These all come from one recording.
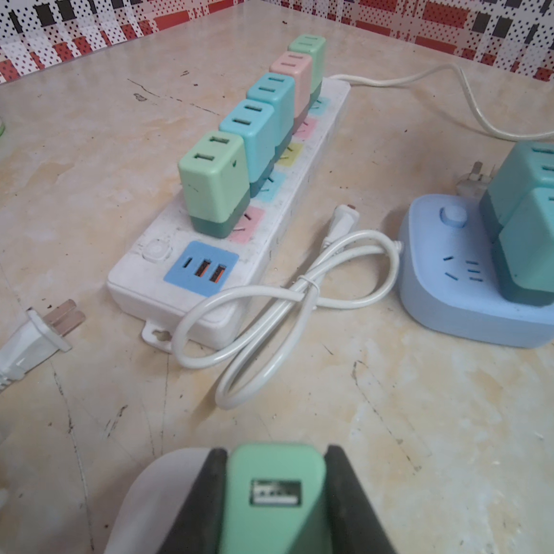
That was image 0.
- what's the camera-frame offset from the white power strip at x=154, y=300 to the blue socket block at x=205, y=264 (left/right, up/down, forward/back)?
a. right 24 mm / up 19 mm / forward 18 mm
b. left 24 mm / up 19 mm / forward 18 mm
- a.
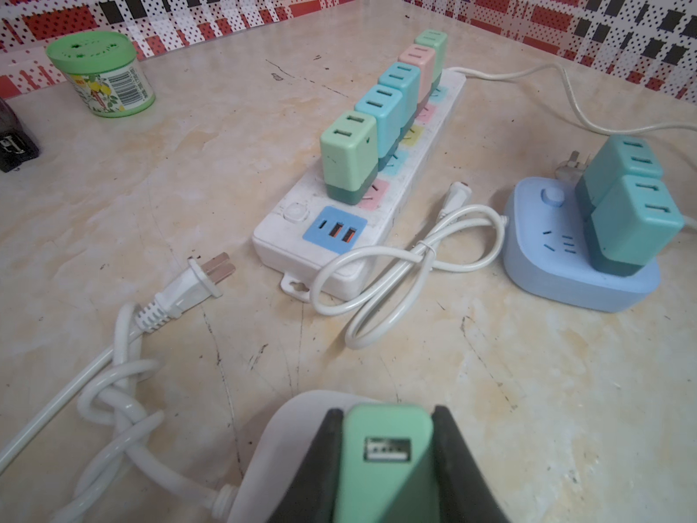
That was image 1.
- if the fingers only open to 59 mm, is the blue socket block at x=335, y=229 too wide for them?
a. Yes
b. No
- b.
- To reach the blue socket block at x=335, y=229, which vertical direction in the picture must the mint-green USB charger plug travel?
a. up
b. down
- a.
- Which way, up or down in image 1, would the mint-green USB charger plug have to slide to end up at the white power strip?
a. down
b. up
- b.
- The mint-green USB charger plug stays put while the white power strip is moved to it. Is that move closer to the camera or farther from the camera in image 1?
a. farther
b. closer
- b.
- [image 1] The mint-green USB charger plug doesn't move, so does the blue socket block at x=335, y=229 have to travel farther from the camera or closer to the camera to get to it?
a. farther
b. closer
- b.
